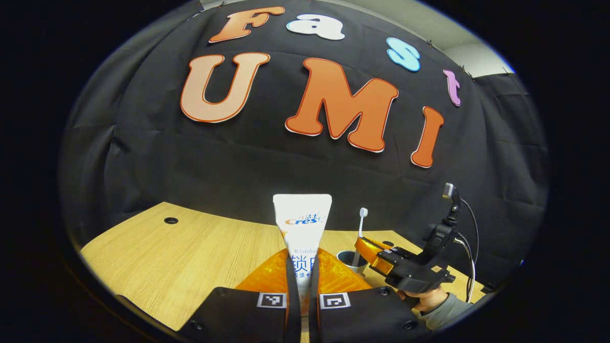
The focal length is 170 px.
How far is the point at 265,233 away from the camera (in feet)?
1.925

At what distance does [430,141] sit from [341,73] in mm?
528

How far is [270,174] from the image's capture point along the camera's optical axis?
0.572 meters

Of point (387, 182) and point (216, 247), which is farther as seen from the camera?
point (387, 182)

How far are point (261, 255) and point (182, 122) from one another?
62.6cm

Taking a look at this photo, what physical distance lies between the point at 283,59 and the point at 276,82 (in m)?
0.114

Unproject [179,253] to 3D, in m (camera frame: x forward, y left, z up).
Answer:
(0.326, 0.376, -0.278)

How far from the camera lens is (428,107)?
0.562 meters

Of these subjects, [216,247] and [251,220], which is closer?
[216,247]

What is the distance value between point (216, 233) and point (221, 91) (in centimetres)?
58.6

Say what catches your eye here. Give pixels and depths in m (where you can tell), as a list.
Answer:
- small metal cup (349, 262)
- white toothpaste tube (302, 221)
- wooden desktop (179, 261): 0.294 m
- white toothbrush (363, 213)

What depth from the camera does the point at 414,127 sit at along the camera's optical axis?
1.905ft

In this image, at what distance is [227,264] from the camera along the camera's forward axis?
371 mm

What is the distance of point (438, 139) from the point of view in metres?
0.600

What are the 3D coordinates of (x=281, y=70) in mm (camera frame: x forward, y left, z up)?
(480, 81, 411)

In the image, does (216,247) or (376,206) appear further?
(376,206)

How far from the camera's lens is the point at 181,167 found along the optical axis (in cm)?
53.0

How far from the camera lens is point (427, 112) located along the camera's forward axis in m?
0.567
